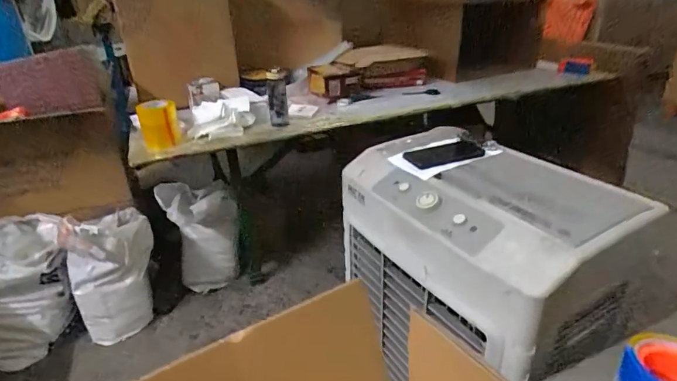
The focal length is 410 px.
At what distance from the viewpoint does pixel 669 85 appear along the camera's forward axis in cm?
213.4

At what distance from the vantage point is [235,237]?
1.69 m

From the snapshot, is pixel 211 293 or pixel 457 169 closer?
pixel 457 169

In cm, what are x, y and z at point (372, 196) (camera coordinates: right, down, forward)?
(6.7, 1.1, 80.4)

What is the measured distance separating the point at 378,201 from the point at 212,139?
90.2cm

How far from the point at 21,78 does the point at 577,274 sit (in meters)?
2.27

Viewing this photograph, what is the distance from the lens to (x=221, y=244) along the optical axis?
169.1 cm

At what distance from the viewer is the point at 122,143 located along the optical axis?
5.629ft

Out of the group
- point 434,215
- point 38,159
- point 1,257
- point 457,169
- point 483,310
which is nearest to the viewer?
point 483,310

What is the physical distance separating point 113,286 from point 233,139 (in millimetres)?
658

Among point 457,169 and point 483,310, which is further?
point 457,169

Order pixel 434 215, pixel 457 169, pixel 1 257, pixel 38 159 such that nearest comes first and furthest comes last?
pixel 434 215 → pixel 457 169 → pixel 1 257 → pixel 38 159

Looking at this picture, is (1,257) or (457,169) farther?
(1,257)

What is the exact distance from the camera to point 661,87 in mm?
2127

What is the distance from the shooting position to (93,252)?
52.41 inches

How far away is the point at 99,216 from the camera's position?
1678mm

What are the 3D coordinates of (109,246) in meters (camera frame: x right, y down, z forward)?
(-0.740, 0.181, 1.335)

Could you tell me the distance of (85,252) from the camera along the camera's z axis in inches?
52.42

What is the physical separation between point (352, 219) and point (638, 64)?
1.98 meters

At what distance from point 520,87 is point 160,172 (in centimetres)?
205.1

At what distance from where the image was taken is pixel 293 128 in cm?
158.7

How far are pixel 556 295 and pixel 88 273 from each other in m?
1.47

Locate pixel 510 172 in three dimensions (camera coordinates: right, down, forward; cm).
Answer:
(33.8, -3.6, 81.1)
